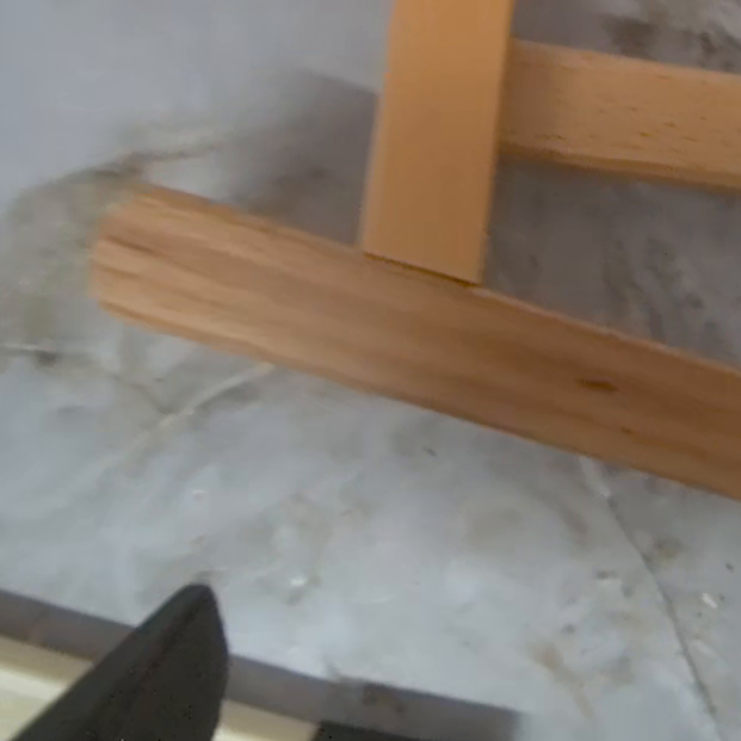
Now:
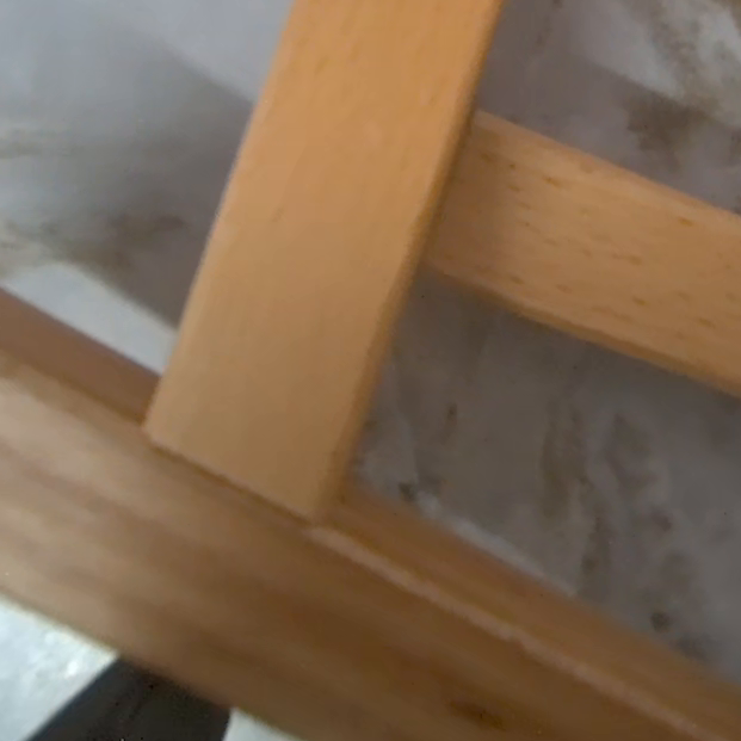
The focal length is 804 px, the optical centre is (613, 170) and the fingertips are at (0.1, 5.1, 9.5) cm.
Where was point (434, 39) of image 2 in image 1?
out of view
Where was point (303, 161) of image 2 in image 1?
[423, 68]
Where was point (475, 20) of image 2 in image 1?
out of view
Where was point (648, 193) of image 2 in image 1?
[633, 65]
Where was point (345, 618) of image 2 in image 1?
[503, 339]
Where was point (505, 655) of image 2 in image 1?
[608, 344]
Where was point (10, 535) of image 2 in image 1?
[289, 325]
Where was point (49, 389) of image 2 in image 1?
[298, 236]
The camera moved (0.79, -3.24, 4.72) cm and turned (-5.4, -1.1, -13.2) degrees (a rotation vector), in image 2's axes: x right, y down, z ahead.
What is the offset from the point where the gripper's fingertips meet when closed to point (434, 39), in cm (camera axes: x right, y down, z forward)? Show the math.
In image 1: out of view, so can't triangulate
Estimated depth ~ 7.9 cm
Right of the camera = (x - centre x) * depth / focal length = (434 - 613) * 7.9 / 804 = -1.8 cm
Down from the camera = (y - centre y) * depth / focal length = (39 - 170) * 7.9 / 804 = -1.3 cm
Offset = (right, down, depth) - fingertips = (-1.8, -1.3, 7.9) - (0.1, 5.1, 9.5) = (-1.9, -6.4, -1.6) cm
Is that point where the fingertips would close? no
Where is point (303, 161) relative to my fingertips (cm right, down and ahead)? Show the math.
In image 1: (423, 68)
Lens distortion: small
Without the rotation = (423, 68) rotated by (5.4, 1.1, 13.2) degrees = (473, -49)
Parallax in y = -49 - 161 = -210 px
Pixels from centre = -49 - 170 = -219 px
Depth = (focal length * move down - pixels from centre * move ahead) / parallax = (804 * (-3.24) - (-219) * 4.72) / (-210) = (-2604.96 - (-1033.68)) / (-210) = -1571.28 / (-210) = 7.5 cm
Right of the camera = (x - centre x) * depth / focal length = (303 - 613) * 7.5 / 804 = -2.9 cm
Down from the camera = (y - centre y) * depth / focal length = (161 - 170) * 7.5 / 804 = -0.1 cm
Offset = (right, down, depth) - fingertips = (-2.9, -0.1, 7.5) - (0.1, 5.1, 9.5) = (-3.0, -5.2, -2.0) cm
Is that point where the fingertips would close? no
